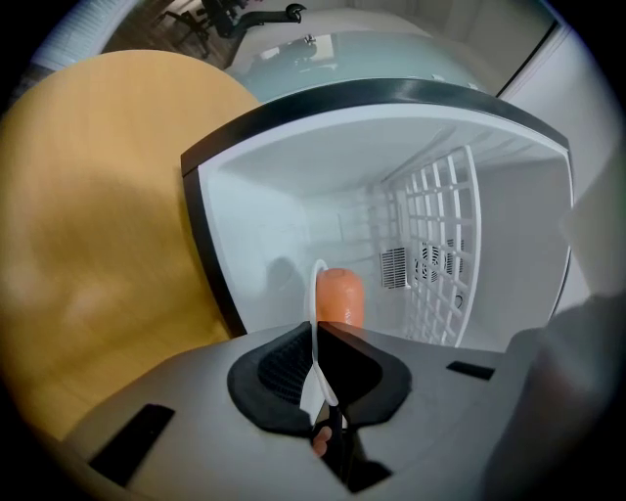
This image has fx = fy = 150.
For this image, is the camera closer to the spot at (274, 323) or not, when compared with the spot at (403, 130)? Write 1 for yes and 0 for no.
0
Compared to the spot at (257, 134), how much farther from the lens is the spot at (305, 157)? Roughly is fine.
1 inch
Give the 3D distance separating the spot at (305, 157) and the spot at (391, 140). Roughly is fine.
3 inches
Let me check the distance from the spot at (262, 244) to the spot at (403, 130). Roughly is fine.
6 inches
How far is the spot at (250, 167) located from the spot at (257, 134)? Roughly is fine.
1 inch
Depth of the spot at (250, 167) from the viewer? Roughly is fine.
4 inches
Let me know the depth of the spot at (262, 244). Roughly is fine.
5 inches
In this picture, how far from the camera is the spot at (391, 140)? Roughly is fine.
4 inches
